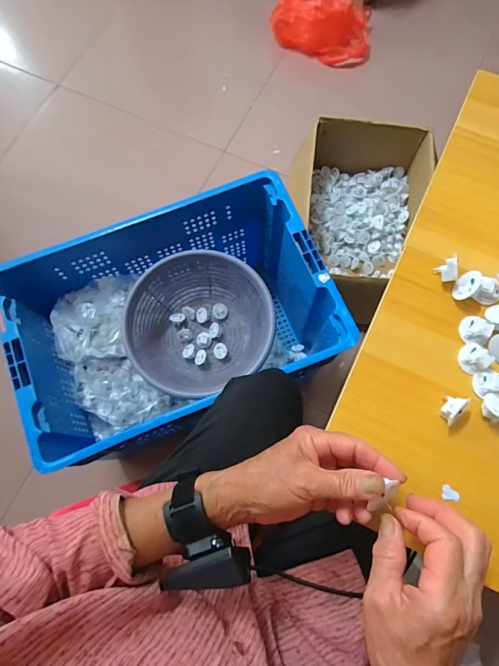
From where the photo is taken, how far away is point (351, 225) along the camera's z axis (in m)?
1.019

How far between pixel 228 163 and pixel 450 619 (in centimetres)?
122.9

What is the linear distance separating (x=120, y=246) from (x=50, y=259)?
0.430 feet

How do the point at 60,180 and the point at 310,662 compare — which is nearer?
the point at 310,662

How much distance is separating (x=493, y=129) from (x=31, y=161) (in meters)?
1.285

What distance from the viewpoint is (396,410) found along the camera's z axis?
14.20 inches

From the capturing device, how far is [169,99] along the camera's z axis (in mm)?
1781

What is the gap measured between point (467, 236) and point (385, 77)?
1.196 metres

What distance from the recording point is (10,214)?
1241mm

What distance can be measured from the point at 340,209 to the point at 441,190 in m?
0.607

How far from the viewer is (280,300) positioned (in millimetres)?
959

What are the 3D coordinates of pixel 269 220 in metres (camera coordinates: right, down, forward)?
(0.046, -0.234, 0.807)

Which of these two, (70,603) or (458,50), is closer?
(70,603)

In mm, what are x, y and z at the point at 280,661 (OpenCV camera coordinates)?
(31, 326, 324)

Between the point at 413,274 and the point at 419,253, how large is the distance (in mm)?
27

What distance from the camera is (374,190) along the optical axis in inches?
41.71

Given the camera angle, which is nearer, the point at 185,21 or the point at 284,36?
the point at 284,36

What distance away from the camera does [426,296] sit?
0.398 meters

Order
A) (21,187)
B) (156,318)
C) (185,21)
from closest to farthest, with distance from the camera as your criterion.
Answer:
(156,318)
(21,187)
(185,21)

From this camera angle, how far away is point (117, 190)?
1.440 m

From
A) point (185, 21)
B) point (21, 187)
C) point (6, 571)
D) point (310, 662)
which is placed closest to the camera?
point (6, 571)

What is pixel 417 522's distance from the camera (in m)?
0.252

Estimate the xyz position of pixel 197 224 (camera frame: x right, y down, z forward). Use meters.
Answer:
(-0.105, -0.220, 0.794)
